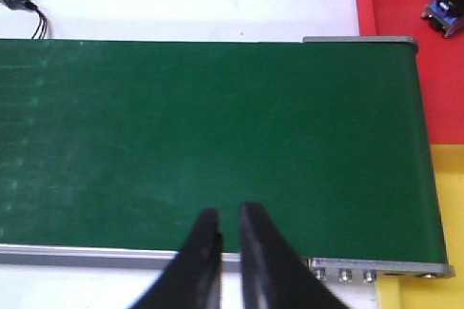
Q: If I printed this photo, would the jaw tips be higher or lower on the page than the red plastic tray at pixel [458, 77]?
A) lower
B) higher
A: A)
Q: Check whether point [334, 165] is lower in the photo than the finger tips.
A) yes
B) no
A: B)
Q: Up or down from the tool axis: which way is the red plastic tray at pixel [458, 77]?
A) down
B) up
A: A)
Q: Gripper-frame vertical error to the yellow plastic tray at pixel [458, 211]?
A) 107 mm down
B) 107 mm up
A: A)
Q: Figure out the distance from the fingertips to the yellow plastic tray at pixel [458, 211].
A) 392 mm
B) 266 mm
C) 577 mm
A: B)
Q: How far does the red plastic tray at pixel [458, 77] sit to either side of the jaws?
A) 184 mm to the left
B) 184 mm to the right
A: B)
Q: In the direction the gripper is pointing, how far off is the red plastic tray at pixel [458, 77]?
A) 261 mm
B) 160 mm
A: A)
